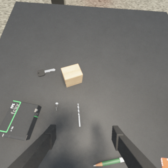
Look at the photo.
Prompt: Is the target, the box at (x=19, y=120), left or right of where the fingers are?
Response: Pretty sure it's left.

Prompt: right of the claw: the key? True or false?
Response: false

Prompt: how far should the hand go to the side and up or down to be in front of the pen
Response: Go 5.4 centimetres to the right and 11.1 centimetres down.

